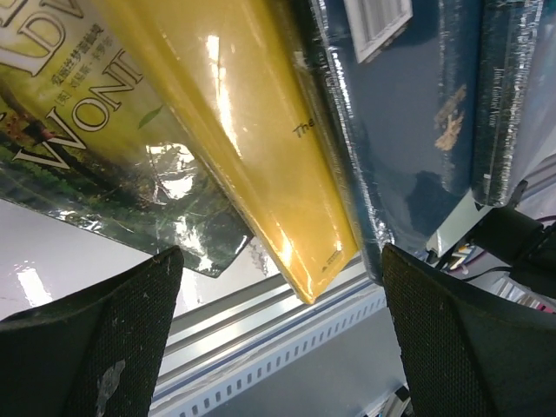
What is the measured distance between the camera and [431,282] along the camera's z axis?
0.324ft

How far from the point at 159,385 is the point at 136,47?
0.780ft

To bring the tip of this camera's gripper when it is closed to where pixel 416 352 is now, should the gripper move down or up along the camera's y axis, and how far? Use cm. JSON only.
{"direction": "down", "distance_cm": 2.6}

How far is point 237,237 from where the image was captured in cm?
19.9

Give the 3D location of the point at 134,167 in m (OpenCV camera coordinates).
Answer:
(-0.062, -0.018, 0.141)

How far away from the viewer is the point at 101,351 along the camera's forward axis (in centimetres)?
8.3

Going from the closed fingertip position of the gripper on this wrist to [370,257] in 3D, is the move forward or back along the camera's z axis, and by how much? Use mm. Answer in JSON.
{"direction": "forward", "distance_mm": 65}

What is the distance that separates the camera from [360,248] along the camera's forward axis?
0.698ft

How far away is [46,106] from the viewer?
0.371 feet

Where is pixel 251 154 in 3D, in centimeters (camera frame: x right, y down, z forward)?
(-1.3, -2.3, 13.9)

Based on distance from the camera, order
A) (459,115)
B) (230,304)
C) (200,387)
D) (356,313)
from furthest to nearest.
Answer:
(356,313) > (200,387) > (230,304) > (459,115)

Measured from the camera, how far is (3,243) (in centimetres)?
14.3

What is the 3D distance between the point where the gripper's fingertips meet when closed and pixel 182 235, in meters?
0.056

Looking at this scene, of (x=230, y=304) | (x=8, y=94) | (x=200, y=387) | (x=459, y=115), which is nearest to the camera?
(x=8, y=94)

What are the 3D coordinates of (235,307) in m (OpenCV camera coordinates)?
(-0.035, 0.074, 0.257)

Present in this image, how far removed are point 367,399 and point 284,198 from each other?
0.610 meters

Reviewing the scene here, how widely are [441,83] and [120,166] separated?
162 mm

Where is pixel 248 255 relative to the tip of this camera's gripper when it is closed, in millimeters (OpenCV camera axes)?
(-22, 13, 85)

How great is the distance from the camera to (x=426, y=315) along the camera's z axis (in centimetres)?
9.8

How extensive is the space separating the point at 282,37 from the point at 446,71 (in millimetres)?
100

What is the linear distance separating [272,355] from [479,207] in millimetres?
264

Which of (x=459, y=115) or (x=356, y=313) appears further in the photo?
(x=356, y=313)

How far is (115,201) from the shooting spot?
144 mm

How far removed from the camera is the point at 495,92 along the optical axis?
199mm

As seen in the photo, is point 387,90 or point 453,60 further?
point 453,60

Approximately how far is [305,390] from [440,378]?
0.378 metres

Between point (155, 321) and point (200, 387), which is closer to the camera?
point (155, 321)
